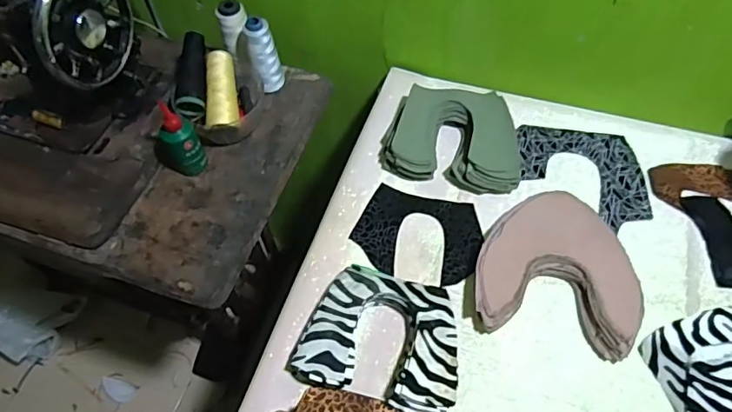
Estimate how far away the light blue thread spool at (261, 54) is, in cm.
72.6
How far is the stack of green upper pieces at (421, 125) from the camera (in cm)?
66.7
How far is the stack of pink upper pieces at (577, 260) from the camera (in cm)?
58.2
